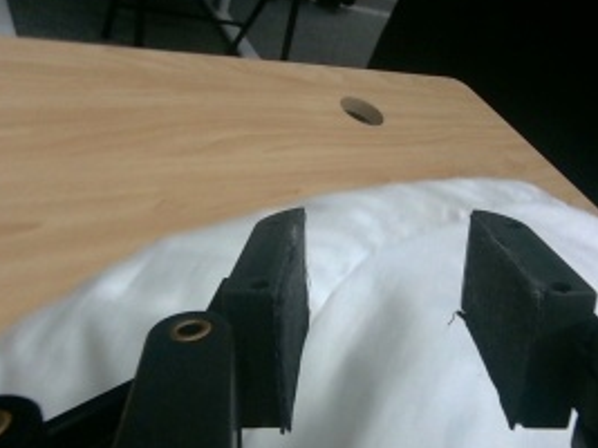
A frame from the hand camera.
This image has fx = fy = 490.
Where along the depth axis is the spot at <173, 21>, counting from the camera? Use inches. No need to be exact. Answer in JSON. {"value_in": 73}
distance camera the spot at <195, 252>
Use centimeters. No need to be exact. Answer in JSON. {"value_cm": 29}
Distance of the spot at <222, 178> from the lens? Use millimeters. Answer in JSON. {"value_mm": 358}
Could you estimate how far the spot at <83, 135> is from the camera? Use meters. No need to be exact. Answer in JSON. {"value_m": 0.34}
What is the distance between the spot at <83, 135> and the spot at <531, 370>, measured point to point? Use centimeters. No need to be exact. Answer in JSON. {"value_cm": 34}
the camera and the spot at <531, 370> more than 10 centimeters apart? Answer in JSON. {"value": false}
